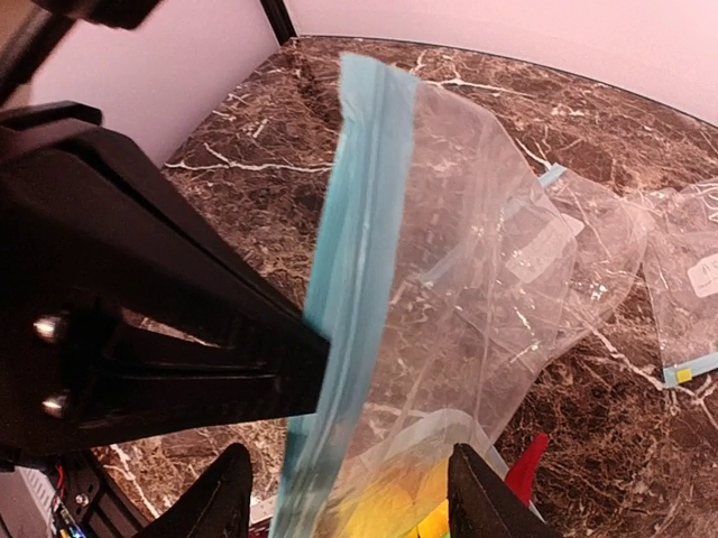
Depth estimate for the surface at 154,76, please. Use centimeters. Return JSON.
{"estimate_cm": 49.7}
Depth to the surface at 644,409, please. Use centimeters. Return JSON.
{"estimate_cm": 22.8}
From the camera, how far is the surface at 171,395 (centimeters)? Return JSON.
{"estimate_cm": 7.6}
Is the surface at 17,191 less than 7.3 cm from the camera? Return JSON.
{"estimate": true}
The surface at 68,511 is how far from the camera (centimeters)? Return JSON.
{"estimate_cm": 28.4}
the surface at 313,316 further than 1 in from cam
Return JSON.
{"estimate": true}
